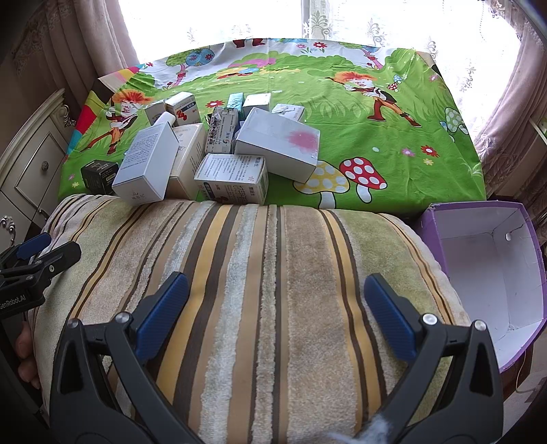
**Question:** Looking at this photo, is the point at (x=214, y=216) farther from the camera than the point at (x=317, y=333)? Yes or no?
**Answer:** yes

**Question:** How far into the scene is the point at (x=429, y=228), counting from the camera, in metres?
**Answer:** about 0.197 m

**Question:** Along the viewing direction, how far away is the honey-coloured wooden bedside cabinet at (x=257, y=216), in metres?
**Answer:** not in frame

